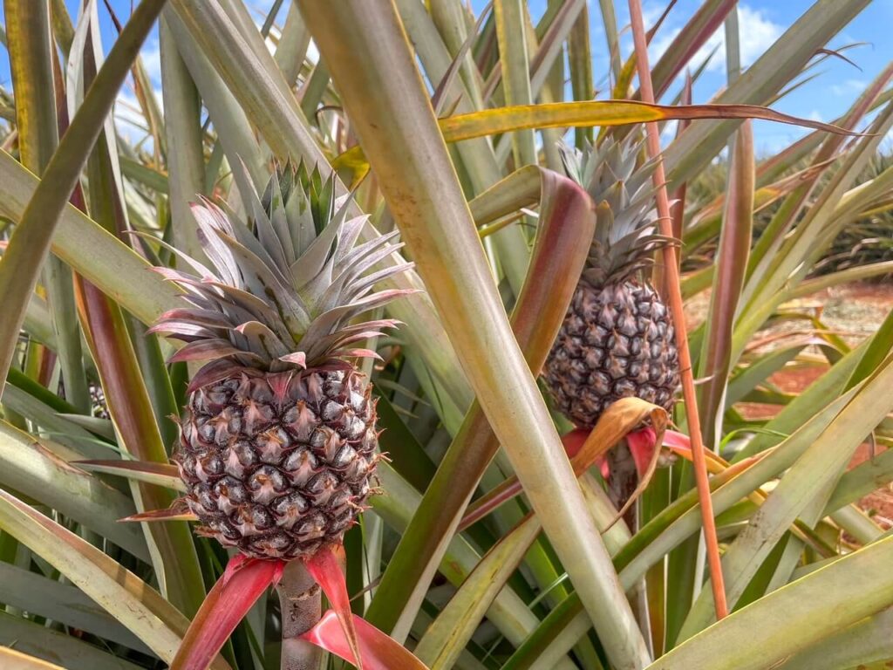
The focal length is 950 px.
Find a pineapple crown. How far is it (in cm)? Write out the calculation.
Position in the image: (281, 281)
Opposite edges: (170, 336), (395, 232)
Span in the image = sqrt((395 - 170)^2 + (336 - 232)^2) = 248 px
Actual span ≈ 15.2 cm
Distance from the camera = focal length * actual span / span in the image = 950 * 15.2 / 248 = 58.2 cm
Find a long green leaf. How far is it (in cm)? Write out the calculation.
Position in the image: (474, 431)
Opposite edges: (396, 634), (567, 181)
Span in the image = sqrt((567 - 396)^2 + (634 - 181)^2) = 484 px
Actual span ≈ 33.5 cm
Distance from the camera = focal length * actual span / span in the image = 950 * 33.5 / 484 = 65.8 cm
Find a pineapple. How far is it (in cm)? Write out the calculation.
Position in the image: (280, 369)
Opposite edges: (271, 557), (288, 168)
Span in the image = sqrt((288 - 271)^2 + (557 - 168)^2) = 389 px
Actual span ≈ 23.7 cm
Distance from the camera = focal length * actual span / span in the image = 950 * 23.7 / 389 = 57.9 cm
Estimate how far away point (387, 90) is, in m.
0.382
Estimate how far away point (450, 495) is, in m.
0.656
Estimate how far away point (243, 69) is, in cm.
66.6
